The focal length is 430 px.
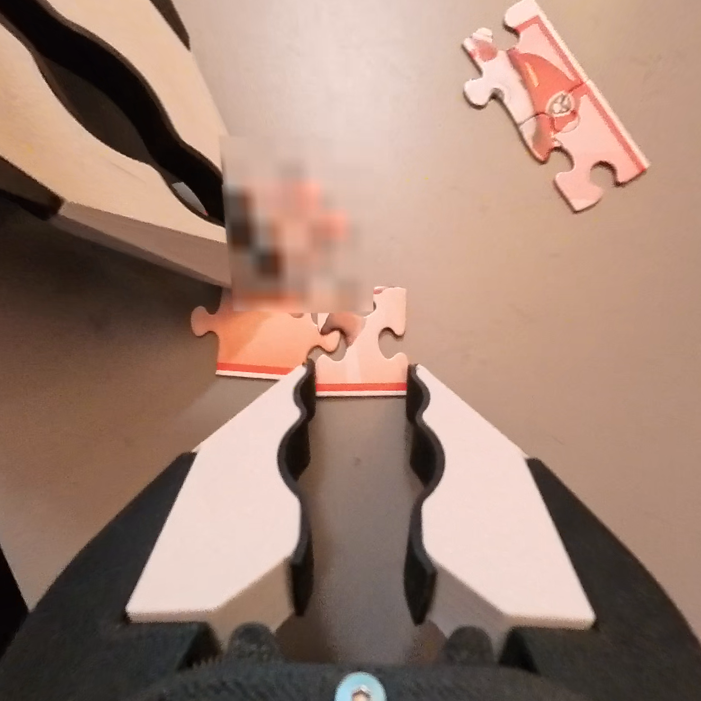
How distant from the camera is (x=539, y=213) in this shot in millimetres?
168

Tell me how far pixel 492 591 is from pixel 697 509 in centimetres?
13.7

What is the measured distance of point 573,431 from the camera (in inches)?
5.98

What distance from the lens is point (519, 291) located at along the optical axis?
0.162 metres

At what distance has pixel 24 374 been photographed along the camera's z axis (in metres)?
0.158

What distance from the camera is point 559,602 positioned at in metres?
0.059

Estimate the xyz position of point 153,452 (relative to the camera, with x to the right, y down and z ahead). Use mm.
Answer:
(-71, 38, 152)

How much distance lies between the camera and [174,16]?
0.425ft

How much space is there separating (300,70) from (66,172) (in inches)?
4.18

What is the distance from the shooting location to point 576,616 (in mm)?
57

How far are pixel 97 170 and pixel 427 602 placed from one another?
123 mm

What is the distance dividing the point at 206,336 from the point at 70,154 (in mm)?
67

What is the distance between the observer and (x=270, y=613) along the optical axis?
0.065 metres

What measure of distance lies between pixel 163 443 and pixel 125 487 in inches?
0.80

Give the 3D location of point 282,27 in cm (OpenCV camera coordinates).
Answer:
(-2.5, -12.0, 18.2)

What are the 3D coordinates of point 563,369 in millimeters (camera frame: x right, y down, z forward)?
(79, 8, 156)

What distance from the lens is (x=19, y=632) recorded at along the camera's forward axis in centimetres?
5.7

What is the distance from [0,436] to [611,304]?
0.228 m
